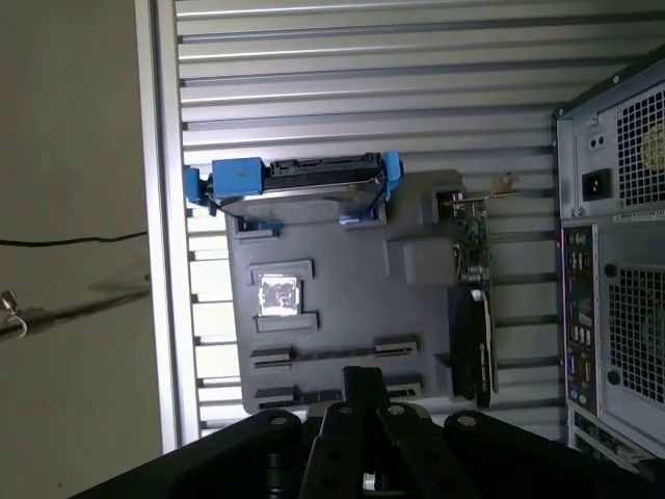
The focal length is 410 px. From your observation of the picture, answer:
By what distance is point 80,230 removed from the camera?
1167 millimetres

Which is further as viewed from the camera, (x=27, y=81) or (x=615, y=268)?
(x=27, y=81)

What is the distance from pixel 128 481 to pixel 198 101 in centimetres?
35.8

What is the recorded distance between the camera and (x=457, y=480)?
78mm

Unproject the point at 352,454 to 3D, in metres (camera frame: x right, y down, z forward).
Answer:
(0.004, 0.043, 0.088)

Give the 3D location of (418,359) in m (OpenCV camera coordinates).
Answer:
(0.077, 0.095, 0.372)

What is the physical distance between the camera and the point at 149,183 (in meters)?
0.374

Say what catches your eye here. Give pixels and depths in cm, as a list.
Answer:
- grey holder (343,301): 37.1 cm

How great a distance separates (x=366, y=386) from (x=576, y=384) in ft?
0.971

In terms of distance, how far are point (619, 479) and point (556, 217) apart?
1.121 feet

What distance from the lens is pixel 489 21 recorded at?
0.373m

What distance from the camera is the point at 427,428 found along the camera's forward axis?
103mm

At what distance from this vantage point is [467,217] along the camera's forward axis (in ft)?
1.009

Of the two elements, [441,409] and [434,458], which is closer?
[434,458]

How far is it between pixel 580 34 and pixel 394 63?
17.3 cm

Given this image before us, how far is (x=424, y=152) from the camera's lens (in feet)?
1.233

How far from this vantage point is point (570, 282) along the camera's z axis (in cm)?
35.9

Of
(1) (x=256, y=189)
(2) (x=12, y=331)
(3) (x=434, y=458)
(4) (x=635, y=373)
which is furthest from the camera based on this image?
(2) (x=12, y=331)
